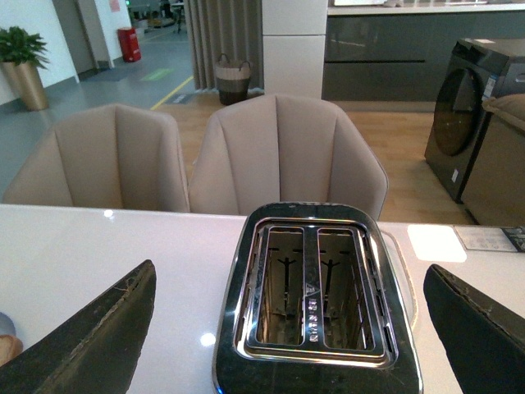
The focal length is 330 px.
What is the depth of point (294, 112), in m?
0.846
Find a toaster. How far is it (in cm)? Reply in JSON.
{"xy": [238, 328], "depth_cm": 25.7}
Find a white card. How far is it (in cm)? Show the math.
Pixel: (435, 241)
Edge pixels: (411, 243), (460, 243)
Size in pixels = 460 - 411 = 49 px
Physical size: about 9.6 cm
Depth = focal length * physical size / size in pixels = 330 * 9.6 / 49 = 64.7 cm
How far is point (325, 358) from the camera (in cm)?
23.3
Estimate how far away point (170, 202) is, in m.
0.776
